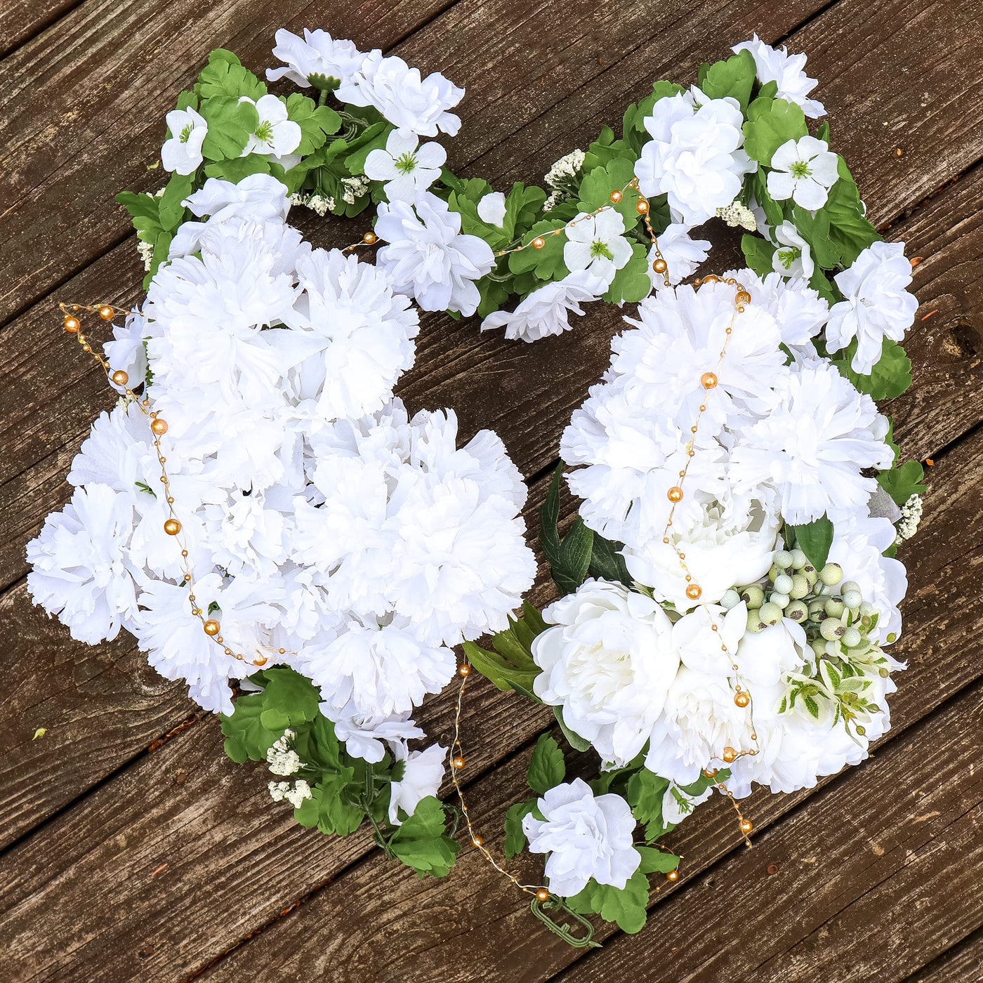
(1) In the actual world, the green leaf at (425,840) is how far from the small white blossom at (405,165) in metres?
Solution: Around 0.453 meters
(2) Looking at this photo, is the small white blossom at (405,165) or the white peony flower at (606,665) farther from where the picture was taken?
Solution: The small white blossom
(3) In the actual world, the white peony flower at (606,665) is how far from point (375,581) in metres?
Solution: Around 0.134 meters
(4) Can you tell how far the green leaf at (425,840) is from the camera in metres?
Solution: Around 0.802 meters
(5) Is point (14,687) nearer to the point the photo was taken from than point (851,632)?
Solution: No
